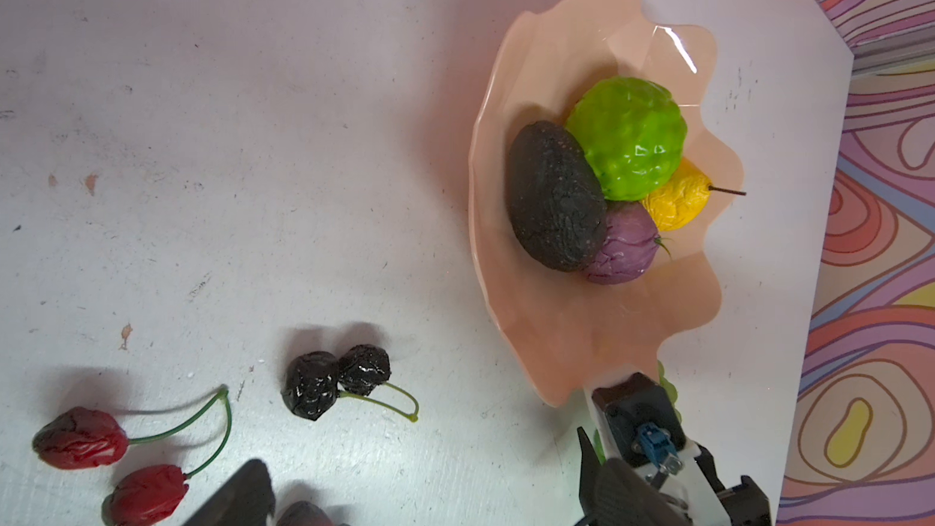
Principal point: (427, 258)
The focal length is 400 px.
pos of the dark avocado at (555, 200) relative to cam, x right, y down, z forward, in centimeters (7.2, -3.0, 23.5)
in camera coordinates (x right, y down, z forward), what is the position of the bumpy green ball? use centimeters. (11.6, -7.3, 23.9)
